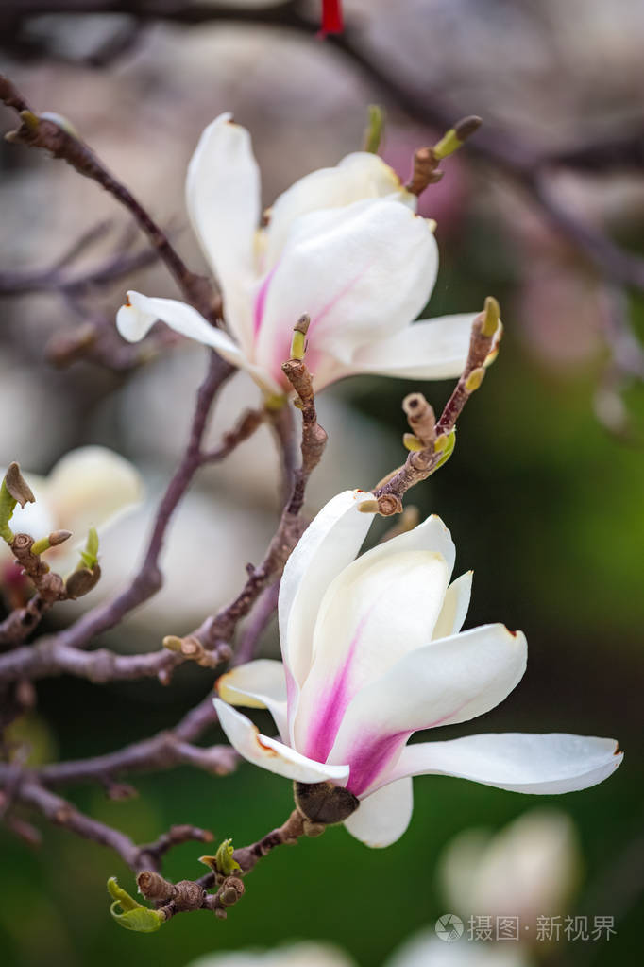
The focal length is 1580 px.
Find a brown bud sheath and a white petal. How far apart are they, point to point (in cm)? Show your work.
Brown bud sheath: pixel (325, 802), depth ≈ 44.7 cm
White petal: pixel (372, 625), depth ≈ 43.5 cm
Difference across the image ≈ 5.3 cm
Depth difference = 44.7 − 43.5 = 1.2 cm
Distance = √(difference across the image² + depth difference²) = √(5.3² + 1.2²) = 5.4 cm
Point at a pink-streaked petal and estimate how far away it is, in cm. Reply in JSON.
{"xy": [516, 761], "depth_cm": 45.1}
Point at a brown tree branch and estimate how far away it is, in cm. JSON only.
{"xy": [445, 423], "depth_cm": 43.2}
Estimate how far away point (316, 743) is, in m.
0.444
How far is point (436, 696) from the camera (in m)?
0.421
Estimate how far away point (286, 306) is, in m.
0.500
